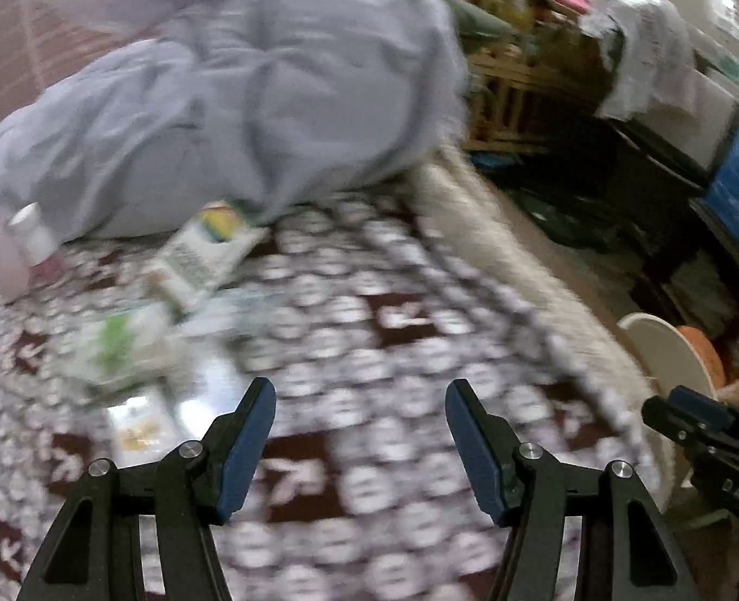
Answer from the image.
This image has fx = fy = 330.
| measured distance the surface at 407,120 to the surface at 138,299 | 31.1 cm |
| the heaped grey quilt at 255,92/the surface at 294,572 farther from lens | The heaped grey quilt at 255,92 |
| the patterned bedspread at 365,342 depth (from camera) | 24.2 cm |
| depth to the flat packet at 139,428 | 15.9 cm |
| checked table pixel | Not in the image |
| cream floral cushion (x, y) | Not in this picture |
| spatial distance the surface at 190,254 to the surface at 531,202 | 125.5 cm |
